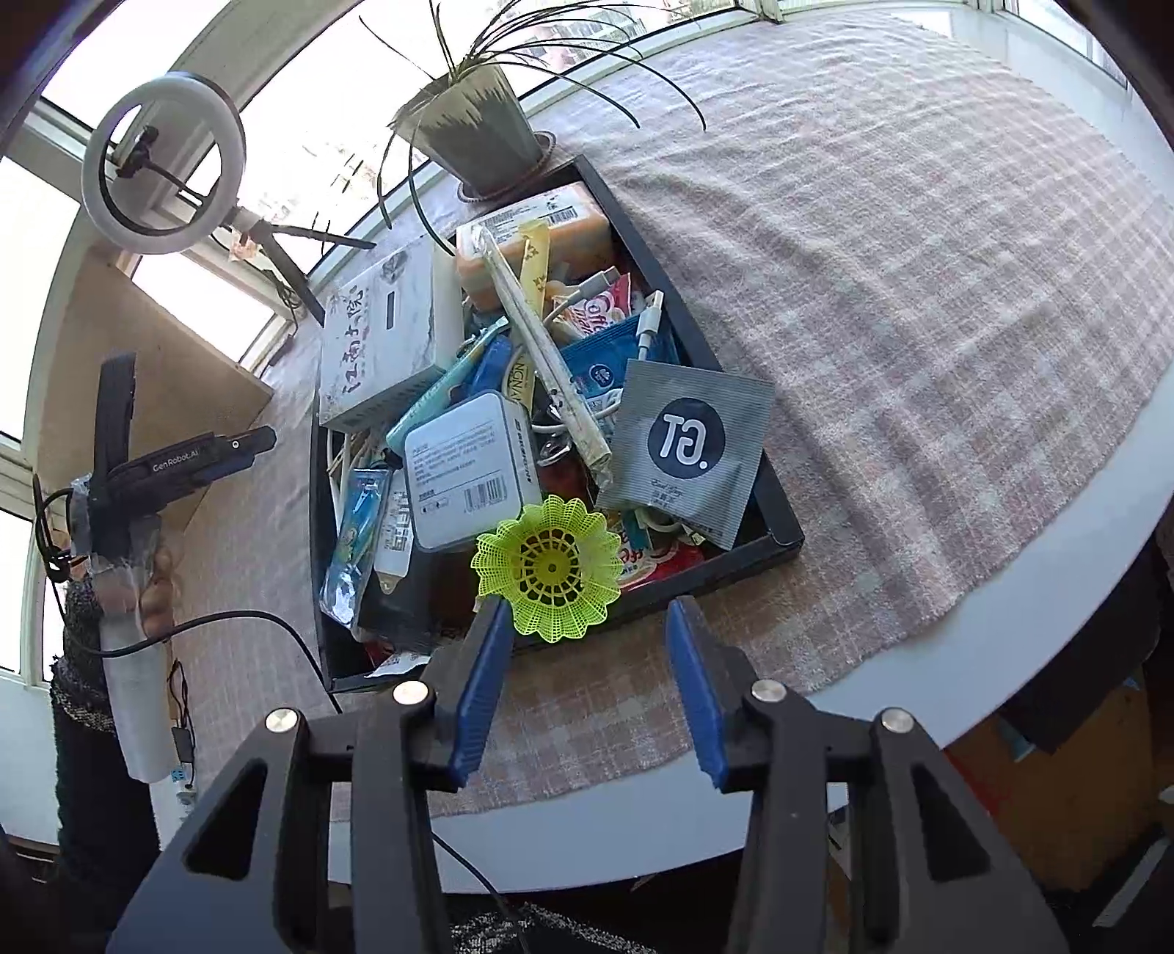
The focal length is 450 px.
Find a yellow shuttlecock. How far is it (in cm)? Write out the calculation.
Position in the image: (551, 569)
Endpoints: (513, 520), (591, 626)
Size in pixels = √((591 - 513)² + (626 - 520)²) = 132 px
True size ≈ 5.8 cm
Distance from the camera = focal length × true size / size in pixels = 450 × 5.8 / 132 = 19.8 cm
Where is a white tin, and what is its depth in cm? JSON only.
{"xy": [470, 470], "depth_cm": 21.3}
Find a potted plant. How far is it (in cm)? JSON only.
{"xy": [478, 140], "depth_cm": 34.2}
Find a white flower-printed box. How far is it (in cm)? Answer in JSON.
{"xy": [382, 346], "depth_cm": 27.3}
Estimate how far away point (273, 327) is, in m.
0.580
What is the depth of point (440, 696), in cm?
7.7
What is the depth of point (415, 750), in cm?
6.4
